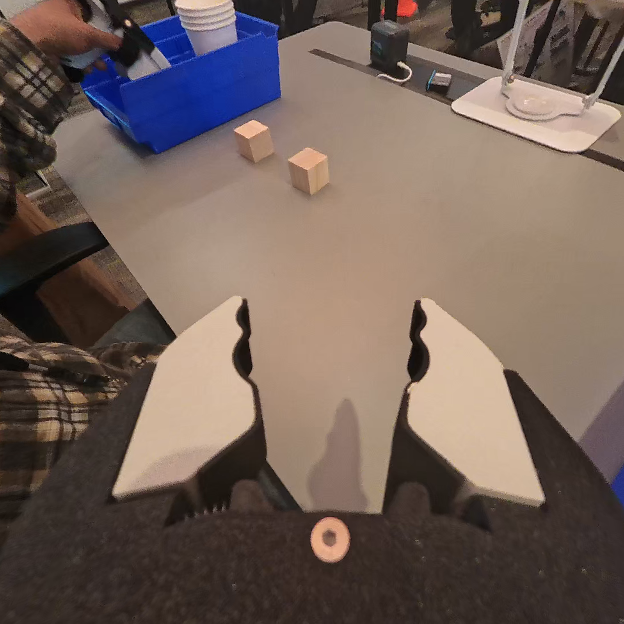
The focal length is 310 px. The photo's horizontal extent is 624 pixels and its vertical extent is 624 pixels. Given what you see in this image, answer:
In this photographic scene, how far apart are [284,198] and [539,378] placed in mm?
372

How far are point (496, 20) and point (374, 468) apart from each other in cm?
324.3

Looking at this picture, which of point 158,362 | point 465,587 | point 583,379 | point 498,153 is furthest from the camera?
point 498,153

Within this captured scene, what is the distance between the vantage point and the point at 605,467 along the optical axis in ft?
0.729

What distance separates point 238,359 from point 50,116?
0.534m

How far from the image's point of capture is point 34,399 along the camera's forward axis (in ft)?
0.902

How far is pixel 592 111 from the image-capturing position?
48.8 centimetres

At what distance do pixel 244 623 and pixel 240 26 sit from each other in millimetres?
817

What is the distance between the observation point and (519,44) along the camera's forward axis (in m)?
1.317

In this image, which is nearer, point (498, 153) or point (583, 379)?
point (583, 379)

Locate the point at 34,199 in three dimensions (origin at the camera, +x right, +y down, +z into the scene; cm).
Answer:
(-156.8, -63.0, 192.5)

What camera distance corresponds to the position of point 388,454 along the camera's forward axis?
247mm

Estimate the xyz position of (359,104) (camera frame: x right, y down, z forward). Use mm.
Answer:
(89, -375, 581)

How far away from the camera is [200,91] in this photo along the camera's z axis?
1.721ft

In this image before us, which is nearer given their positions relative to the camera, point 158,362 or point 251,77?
point 158,362

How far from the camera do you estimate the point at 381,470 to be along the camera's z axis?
241 mm

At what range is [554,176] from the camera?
0.415 metres

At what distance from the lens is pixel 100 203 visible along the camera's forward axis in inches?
19.04

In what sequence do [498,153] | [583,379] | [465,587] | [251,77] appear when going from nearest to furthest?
1. [465,587]
2. [583,379]
3. [498,153]
4. [251,77]

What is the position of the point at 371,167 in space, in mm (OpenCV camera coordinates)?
(90, -213, 469)

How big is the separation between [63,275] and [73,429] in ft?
2.289
